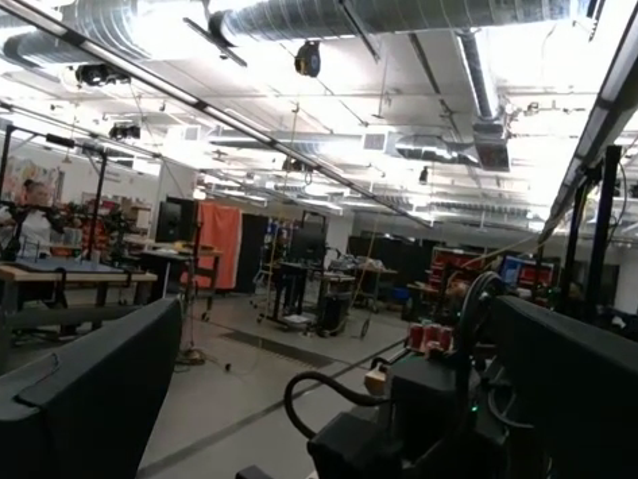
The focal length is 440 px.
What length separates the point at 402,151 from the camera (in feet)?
18.116

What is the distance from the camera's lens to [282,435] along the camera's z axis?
2958mm

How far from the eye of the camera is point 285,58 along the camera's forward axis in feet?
13.162

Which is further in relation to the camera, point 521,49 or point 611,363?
point 521,49

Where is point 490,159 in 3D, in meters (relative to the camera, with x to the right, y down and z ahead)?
(1.960, -0.915, 5.103)

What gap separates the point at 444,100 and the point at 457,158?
3.312ft

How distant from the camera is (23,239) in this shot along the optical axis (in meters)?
3.300

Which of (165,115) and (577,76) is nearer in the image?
(577,76)

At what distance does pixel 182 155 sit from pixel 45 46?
2166 millimetres

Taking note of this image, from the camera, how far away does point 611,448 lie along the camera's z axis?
74 millimetres

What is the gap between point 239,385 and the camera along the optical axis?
3.704 metres

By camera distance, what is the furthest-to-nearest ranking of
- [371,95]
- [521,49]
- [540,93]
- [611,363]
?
[371,95]
[540,93]
[521,49]
[611,363]

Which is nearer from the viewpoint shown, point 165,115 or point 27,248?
point 27,248

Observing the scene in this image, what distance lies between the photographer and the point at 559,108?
157.61 inches

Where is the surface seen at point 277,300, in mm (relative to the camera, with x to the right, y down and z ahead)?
(-598, 853, 6138)

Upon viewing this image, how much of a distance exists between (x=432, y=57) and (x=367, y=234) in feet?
8.949

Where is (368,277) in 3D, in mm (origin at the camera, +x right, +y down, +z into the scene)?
(689, 530, 6181)

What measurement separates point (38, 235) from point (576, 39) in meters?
4.259

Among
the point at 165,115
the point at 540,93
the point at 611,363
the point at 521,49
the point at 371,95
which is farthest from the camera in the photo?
the point at 165,115

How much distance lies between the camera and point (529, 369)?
0.094m

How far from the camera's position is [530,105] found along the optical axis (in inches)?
159.82

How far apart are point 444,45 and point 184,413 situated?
346.4 cm

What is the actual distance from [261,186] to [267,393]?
10.442ft
